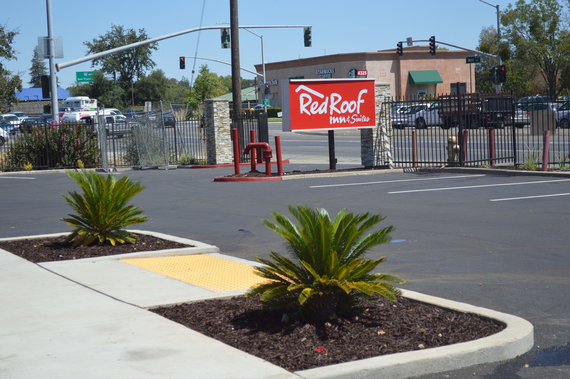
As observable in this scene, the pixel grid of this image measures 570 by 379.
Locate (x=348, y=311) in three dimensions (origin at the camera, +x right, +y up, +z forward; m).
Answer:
(0.51, -0.97, 4.78)

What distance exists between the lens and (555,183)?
13.9 metres

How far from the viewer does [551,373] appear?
3969 millimetres

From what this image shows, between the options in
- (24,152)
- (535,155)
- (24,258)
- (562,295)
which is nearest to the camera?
(562,295)

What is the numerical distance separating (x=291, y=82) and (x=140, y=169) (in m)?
9.23

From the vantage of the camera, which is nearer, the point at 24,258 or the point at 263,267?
the point at 263,267

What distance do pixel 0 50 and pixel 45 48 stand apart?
40.1ft

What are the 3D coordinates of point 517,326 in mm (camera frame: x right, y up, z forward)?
(1742, -1021, 4488)

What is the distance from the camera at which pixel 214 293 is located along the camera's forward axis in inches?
225

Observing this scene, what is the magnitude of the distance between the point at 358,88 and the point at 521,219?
9.83m

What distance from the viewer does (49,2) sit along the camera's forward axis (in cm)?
2455

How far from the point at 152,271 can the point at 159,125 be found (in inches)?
718

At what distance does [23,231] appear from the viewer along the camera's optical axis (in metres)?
9.80

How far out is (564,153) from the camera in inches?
758

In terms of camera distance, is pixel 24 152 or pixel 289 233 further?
pixel 24 152

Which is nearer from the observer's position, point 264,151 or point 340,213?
point 340,213

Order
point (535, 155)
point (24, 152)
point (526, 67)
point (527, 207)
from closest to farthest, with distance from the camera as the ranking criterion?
1. point (527, 207)
2. point (535, 155)
3. point (24, 152)
4. point (526, 67)

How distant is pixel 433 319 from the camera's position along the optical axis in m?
4.72

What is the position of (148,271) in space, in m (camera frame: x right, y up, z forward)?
(-1.54, -0.93, 6.76)

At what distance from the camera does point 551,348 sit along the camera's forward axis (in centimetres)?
439

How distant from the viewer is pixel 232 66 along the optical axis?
2542 cm

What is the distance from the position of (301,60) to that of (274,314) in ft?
235

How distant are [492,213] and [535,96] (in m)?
46.7
